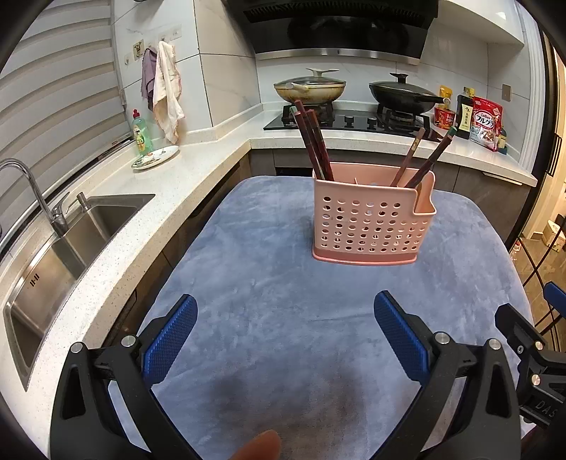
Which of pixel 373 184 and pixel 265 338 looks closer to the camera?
pixel 265 338

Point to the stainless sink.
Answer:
[71,240]

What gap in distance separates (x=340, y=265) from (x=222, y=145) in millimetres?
575

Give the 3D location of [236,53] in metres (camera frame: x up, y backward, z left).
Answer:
(0.838, -0.766, 0.225)

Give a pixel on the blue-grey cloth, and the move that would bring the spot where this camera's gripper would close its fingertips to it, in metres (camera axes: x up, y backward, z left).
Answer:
(283,283), offset (-0.046, -0.192, 0.000)

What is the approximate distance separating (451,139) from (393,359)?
0.866ft

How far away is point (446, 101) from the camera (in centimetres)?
43.3

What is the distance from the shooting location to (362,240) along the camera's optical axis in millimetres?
308

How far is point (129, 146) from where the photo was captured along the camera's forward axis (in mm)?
774

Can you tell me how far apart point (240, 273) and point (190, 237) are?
0.209m

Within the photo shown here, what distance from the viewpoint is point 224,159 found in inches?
23.04

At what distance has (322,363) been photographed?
225 millimetres

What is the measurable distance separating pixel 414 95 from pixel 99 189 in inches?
49.66

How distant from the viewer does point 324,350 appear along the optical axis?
0.238 m

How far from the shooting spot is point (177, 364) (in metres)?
0.225

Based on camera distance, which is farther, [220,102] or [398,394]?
[220,102]

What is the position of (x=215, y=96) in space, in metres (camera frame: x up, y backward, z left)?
(0.513, -0.695, 0.263)

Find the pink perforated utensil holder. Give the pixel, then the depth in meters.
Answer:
(371, 223), 0.283 meters

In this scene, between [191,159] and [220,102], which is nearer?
[191,159]

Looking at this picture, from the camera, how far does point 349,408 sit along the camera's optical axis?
0.580 feet
